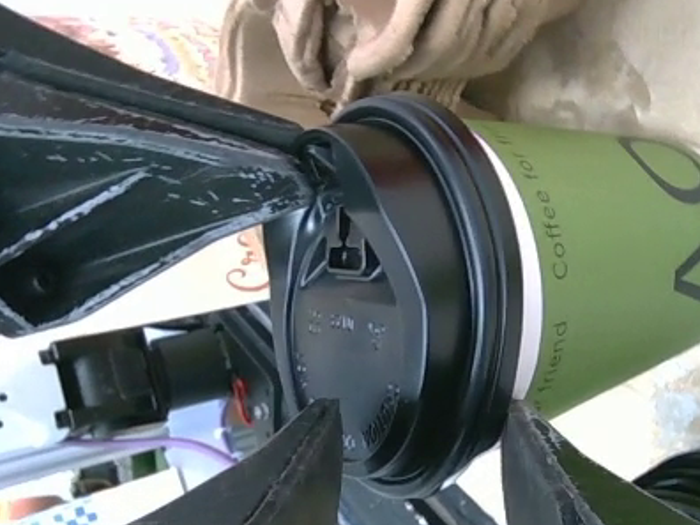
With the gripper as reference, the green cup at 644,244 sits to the right.
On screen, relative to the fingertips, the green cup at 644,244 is higher.
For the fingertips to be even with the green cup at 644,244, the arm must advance 3.4cm.
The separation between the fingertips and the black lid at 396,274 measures 3.4cm.
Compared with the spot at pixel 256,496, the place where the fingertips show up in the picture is higher.
